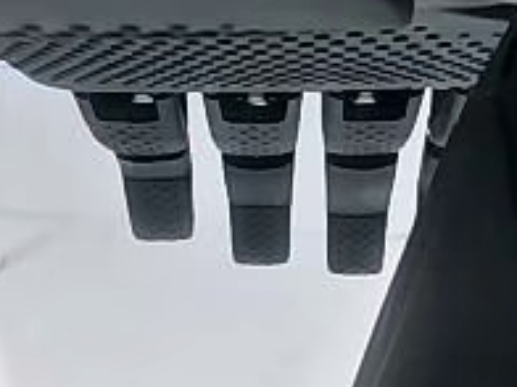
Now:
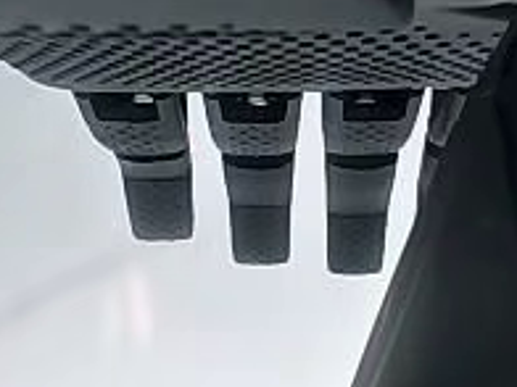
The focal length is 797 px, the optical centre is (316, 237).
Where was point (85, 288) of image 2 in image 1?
out of view
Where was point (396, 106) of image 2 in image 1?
on the gripper
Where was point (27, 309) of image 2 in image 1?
out of view
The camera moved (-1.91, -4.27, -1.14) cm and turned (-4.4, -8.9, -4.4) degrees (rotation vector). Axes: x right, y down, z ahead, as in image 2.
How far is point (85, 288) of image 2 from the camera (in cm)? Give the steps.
Same point in image 1: out of view, so can't triangulate
Estimated depth ≈ 75.6 cm
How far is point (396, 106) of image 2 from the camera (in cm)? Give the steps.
Same point in image 1: it moves with the camera, so can't triangulate
Estimated depth ≈ 12.8 cm
